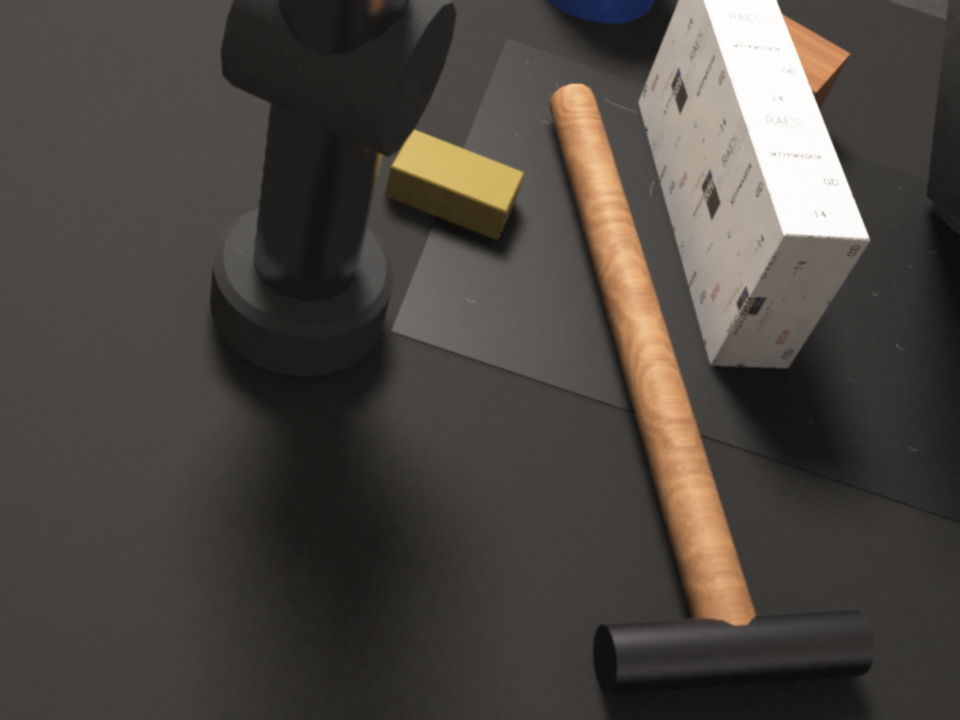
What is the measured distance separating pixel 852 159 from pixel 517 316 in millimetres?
252

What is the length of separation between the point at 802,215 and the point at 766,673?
0.643 ft

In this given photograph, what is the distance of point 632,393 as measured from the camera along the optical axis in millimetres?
599

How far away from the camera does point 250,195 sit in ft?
2.110

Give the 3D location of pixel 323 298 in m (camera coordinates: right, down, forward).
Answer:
(-0.067, -0.026, 0.566)

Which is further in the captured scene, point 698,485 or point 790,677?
point 698,485

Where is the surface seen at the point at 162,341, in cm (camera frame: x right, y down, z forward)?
(-13.9, -0.8, 57.9)

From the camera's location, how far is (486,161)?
661mm

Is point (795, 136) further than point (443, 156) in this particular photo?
No

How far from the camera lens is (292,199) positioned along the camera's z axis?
51.9 cm

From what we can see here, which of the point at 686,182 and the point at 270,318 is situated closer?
the point at 270,318

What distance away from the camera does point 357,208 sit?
1.741ft

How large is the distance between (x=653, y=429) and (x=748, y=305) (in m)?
0.075

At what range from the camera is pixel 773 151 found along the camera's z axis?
59.7cm

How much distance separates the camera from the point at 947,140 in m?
0.658

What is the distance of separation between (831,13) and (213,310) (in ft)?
1.561

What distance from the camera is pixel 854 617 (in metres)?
0.536

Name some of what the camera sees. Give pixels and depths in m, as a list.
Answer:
- box [454,184]: 0.646 m
